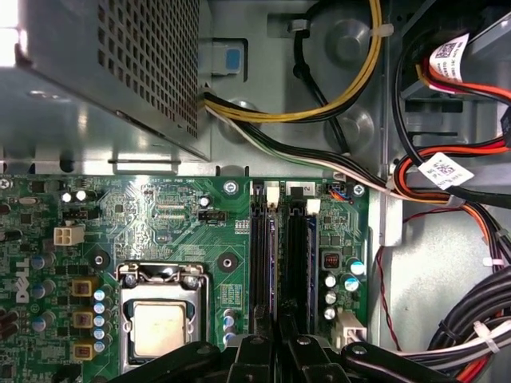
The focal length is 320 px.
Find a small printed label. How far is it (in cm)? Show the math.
Position in the image: (445, 173)
Edge pixels: (429, 159), (460, 184)
Apparent size = sqrt((460 - 429)**2 + (184 - 159)**2) = 40 px
Physical size ~ 1.4 cm
Depth = focal length * physical size / apparent size = 320 * 1.4 / 40 = 11.2 cm
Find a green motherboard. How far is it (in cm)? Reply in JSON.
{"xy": [72, 233], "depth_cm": 17.2}
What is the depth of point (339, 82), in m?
0.188
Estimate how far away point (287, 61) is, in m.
0.189
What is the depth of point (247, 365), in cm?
8.4
